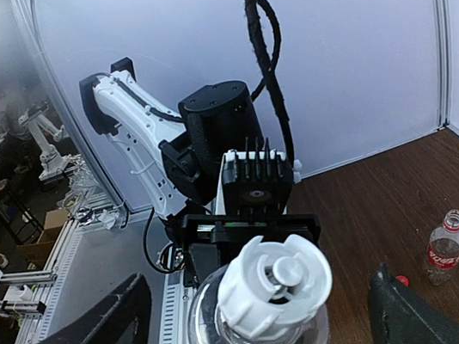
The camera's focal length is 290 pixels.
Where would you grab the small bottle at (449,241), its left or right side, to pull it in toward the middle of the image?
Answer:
left
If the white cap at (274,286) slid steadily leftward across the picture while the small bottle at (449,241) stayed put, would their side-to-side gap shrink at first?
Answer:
no
